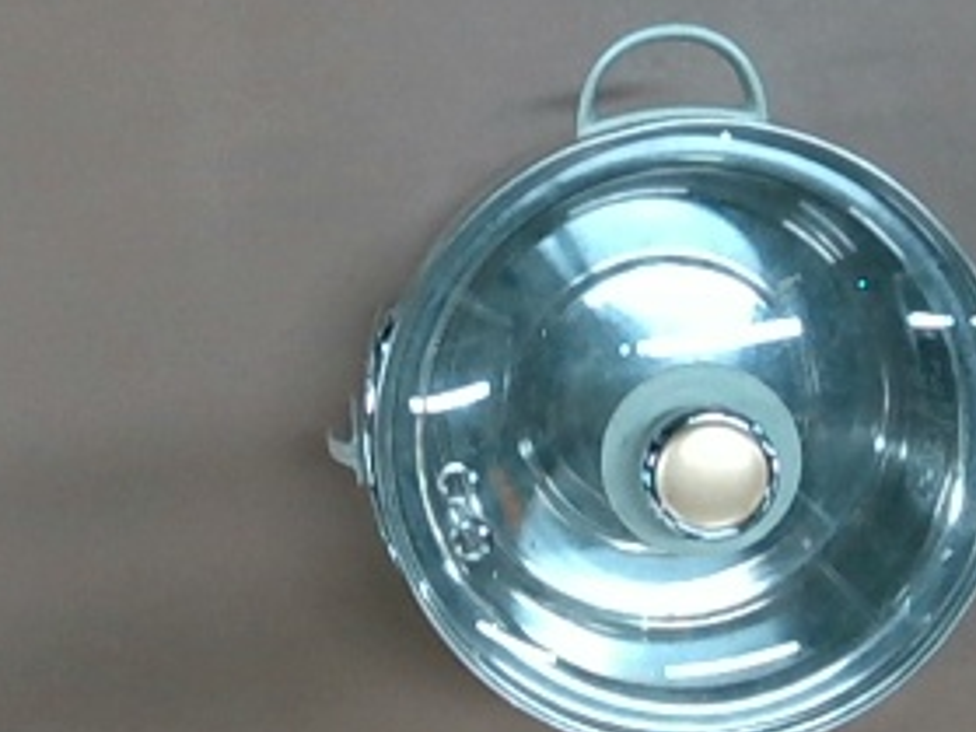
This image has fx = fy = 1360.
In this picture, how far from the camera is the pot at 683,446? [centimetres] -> 45.5
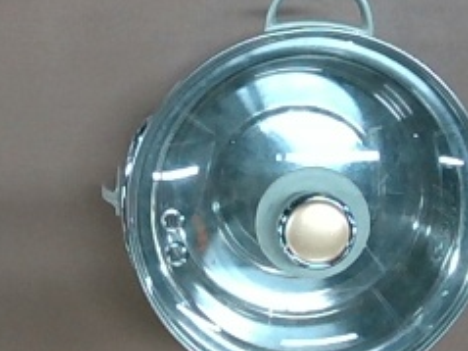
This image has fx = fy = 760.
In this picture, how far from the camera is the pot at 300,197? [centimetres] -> 44.8
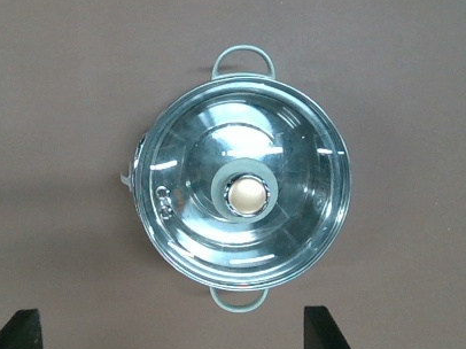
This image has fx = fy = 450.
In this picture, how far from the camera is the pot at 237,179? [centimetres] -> 44.3
